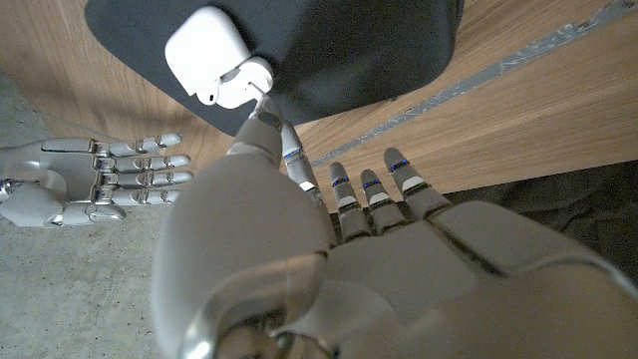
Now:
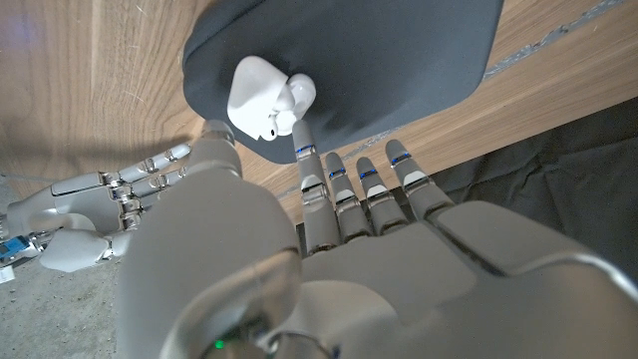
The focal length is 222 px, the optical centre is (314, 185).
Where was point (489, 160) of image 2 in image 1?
[523, 188]
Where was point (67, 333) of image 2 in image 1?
[75, 261]
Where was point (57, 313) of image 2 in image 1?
[70, 242]
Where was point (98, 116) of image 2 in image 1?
[83, 61]
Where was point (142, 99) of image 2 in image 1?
hidden
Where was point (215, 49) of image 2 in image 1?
out of view
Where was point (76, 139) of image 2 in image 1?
[74, 83]
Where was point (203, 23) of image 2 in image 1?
out of view
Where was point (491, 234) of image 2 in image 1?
on the gripper
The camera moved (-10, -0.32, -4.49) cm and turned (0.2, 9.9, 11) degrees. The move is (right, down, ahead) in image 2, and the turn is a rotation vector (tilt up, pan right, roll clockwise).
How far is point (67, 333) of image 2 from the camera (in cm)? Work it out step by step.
Match in image 1: (75, 261)
Lens distortion: small, but non-square pixels can throw off triangulation
Depth by eye ≈ 51.1 cm
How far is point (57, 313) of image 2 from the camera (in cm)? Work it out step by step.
Match in image 1: (70, 242)
Lens distortion: small, but non-square pixels can throw off triangulation
Depth by eye ≈ 51.0 cm
